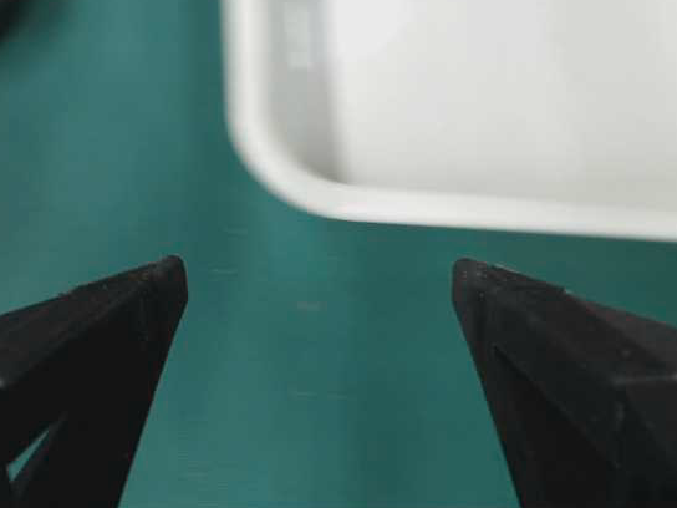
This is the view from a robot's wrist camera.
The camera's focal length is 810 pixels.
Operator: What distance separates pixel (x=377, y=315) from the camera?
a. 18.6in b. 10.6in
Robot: b
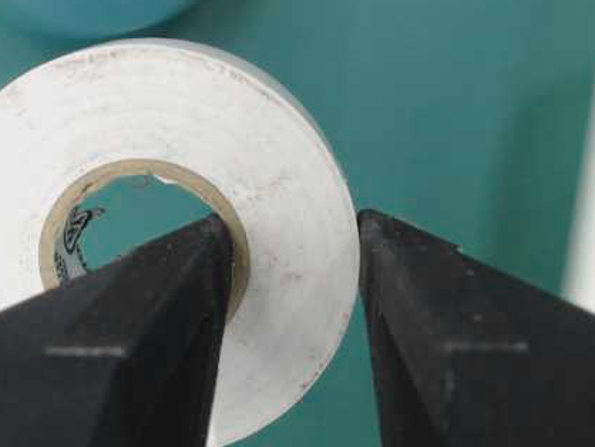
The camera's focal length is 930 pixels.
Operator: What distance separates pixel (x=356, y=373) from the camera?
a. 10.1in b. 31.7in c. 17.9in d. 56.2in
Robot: a
